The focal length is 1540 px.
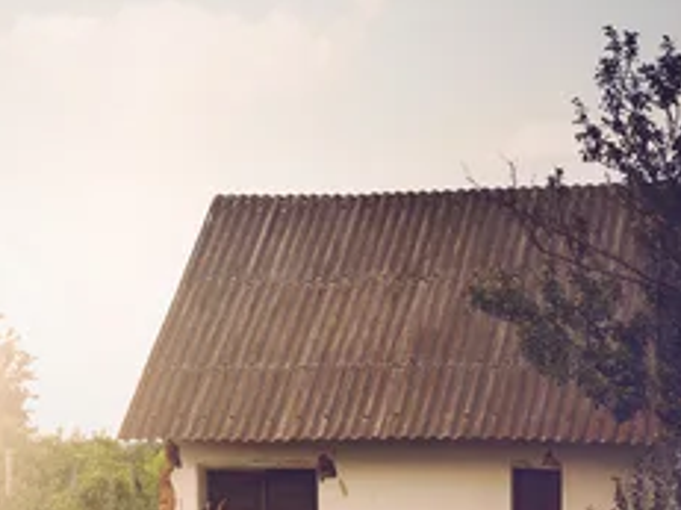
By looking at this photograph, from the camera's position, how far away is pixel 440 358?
868 inches

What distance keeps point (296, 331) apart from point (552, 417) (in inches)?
169

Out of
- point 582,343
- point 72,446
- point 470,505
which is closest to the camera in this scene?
point 582,343

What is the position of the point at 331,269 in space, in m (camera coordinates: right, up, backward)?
(-0.15, -0.23, -24.19)

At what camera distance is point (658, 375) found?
16.6 meters

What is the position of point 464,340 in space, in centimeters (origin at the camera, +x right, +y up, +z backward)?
(172, -121, -2232)

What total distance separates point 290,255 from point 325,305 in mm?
1460

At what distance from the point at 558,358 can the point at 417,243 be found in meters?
7.33

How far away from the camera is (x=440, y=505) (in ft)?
68.9

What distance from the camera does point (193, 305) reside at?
78.6 feet

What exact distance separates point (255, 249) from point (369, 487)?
5133mm

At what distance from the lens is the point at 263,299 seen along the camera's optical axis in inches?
939

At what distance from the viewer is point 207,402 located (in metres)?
22.0

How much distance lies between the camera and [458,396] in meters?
21.2

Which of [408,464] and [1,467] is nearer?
[408,464]

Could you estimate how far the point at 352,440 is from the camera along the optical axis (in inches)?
833

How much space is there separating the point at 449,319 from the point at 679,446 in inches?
256

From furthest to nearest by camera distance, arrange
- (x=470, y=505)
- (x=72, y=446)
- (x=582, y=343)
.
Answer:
(x=72, y=446) > (x=470, y=505) > (x=582, y=343)

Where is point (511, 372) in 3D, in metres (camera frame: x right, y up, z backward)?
(2.28, -1.60, -21.52)

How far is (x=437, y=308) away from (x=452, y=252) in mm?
1334

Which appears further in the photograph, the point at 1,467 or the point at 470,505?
the point at 1,467

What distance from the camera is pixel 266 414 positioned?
70.7 ft
